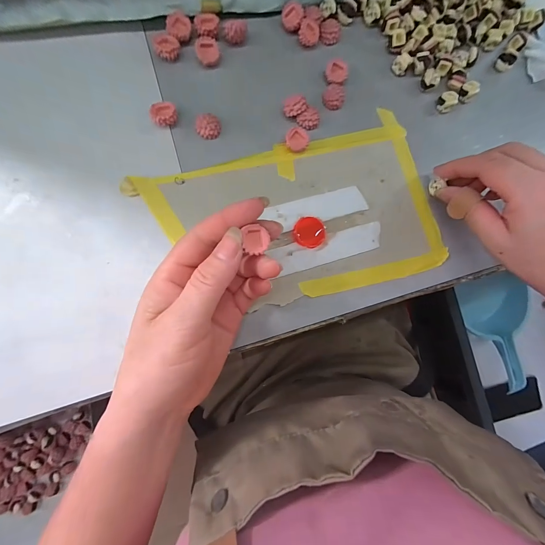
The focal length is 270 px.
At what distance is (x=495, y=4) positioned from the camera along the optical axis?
0.877 feet

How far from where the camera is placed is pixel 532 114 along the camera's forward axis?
27.8cm

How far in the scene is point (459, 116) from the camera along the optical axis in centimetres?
26.7

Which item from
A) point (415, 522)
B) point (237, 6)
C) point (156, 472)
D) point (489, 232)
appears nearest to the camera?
point (415, 522)

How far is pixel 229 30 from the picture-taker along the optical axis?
0.224 m

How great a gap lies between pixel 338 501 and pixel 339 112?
0.986ft

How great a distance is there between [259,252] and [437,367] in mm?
548

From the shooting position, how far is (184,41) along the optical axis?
0.225 meters

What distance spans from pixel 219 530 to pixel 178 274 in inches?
6.06

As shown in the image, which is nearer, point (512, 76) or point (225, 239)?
point (225, 239)

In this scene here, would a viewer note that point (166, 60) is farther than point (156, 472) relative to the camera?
Yes

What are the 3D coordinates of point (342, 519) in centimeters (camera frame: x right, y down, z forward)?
(4.2, 14.9, 16.1)

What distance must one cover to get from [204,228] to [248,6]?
21.5cm

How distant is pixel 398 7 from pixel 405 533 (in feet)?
1.343

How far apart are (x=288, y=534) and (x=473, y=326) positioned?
656 mm

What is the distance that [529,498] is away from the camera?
0.515 feet

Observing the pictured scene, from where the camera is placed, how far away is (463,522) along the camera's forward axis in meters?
0.149

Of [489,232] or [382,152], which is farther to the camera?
[382,152]

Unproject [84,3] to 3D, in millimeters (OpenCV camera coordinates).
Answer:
(-143, -205, 205)

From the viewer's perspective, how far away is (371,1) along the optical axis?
251 mm

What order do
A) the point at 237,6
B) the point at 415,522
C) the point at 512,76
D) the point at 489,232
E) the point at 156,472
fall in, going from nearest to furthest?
the point at 415,522 → the point at 156,472 → the point at 489,232 → the point at 237,6 → the point at 512,76

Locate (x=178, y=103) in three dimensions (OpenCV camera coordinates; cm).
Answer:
(-7.9, -14.2, 22.6)

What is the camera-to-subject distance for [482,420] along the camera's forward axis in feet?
1.489
